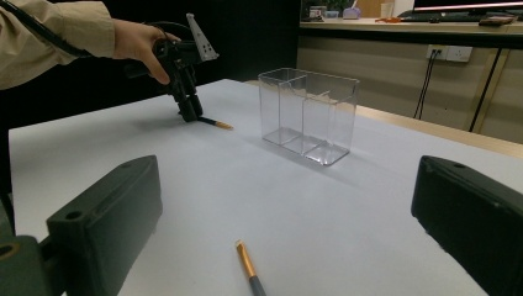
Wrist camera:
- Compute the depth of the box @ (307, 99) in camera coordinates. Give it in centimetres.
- About 32.5 centimetres from the camera.
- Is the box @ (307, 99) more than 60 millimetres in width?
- Yes
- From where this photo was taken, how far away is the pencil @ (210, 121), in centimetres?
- The camera is 48.7 centimetres from the pencil @ (210, 121).
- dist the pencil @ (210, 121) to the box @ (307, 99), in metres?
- roughly 0.220 metres
